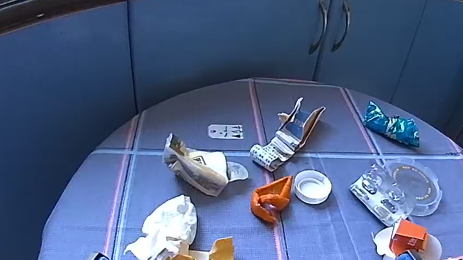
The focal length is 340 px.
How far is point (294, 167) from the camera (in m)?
0.394
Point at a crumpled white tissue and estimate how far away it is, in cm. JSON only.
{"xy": [169, 226], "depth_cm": 28.7}
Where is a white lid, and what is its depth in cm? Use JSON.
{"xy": [312, 186], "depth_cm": 37.0}
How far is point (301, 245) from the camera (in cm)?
31.8
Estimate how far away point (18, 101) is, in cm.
36.3
